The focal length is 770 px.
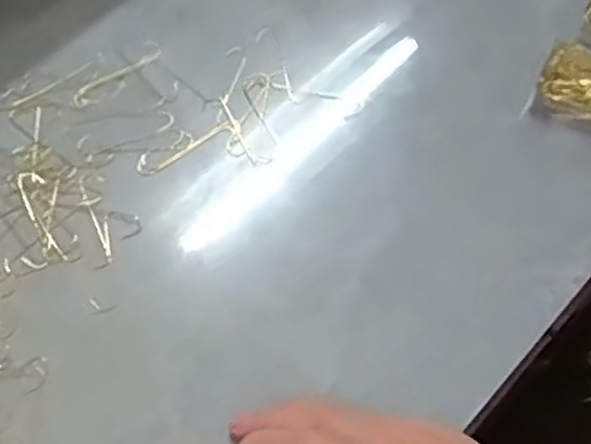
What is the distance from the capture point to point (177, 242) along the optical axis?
43.7 cm

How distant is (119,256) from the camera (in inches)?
16.98

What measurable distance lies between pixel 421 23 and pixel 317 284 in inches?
7.60

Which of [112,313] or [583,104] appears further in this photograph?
[583,104]

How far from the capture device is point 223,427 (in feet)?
1.248

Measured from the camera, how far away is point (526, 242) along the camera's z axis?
1.473 ft

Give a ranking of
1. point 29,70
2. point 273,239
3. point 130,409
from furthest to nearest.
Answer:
1. point 29,70
2. point 273,239
3. point 130,409

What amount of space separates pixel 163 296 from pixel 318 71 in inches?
7.14

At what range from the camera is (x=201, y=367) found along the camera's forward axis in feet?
1.308

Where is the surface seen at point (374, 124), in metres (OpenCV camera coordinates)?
(0.048, -0.059, 0.476)

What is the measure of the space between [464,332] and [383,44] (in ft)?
0.647

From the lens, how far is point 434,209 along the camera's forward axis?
1.496 ft

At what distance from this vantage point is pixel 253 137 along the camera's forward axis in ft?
1.568

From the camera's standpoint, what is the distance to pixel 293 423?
353 millimetres

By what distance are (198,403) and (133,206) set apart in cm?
12.7

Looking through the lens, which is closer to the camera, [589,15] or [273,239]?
[273,239]

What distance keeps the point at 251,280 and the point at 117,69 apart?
174 millimetres

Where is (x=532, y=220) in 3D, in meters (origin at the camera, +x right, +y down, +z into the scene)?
(0.139, 0.000, 0.455)

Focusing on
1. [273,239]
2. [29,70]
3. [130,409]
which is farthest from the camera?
[29,70]

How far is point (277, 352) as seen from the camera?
15.96 inches

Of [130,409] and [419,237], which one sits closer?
[130,409]

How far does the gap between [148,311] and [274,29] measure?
21.5cm

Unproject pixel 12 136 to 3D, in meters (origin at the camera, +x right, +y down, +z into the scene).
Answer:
(-0.175, -0.052, 0.474)
